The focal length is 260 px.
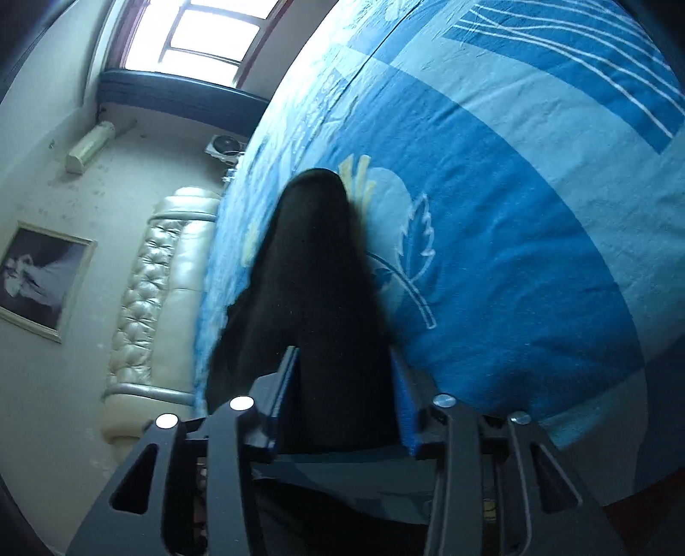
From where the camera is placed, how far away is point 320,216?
0.464 feet

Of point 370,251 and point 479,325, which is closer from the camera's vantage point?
point 479,325

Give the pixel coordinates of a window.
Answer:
[205,38]

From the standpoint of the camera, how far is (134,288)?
121.1 cm

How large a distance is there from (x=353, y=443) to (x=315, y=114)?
35.7cm

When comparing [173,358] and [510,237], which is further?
[173,358]

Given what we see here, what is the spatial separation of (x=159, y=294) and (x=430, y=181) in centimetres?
161.0

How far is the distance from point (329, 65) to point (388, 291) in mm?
419

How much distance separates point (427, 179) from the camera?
111 mm

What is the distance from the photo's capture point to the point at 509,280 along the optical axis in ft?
0.257

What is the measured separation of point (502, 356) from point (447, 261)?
0.143ft

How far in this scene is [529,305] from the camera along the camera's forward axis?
0.235 feet

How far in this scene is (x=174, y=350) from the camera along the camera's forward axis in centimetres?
111.1

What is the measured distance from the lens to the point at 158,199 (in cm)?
181.8

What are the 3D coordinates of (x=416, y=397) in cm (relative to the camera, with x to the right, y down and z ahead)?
(2.3, 3.6, 7.9)

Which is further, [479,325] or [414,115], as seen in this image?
[414,115]

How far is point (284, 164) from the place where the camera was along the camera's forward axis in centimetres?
36.6

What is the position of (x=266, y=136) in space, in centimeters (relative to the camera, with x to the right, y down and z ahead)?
(-26.4, -49.4, 72.7)
